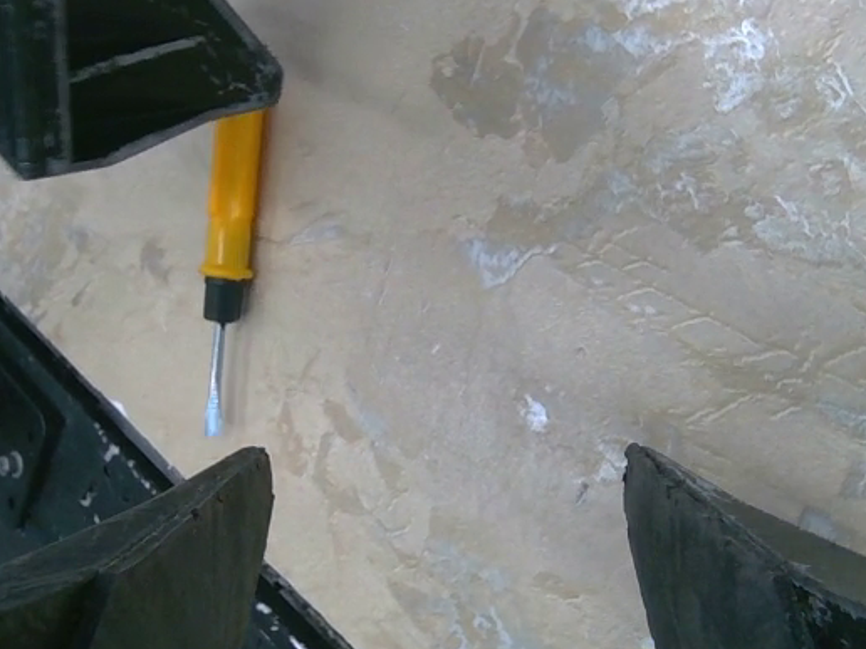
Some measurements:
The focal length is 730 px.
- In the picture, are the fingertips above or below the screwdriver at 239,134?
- below
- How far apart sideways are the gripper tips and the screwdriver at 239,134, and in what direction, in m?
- left by 0.073 m
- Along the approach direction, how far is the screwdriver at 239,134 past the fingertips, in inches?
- about 5.7 in
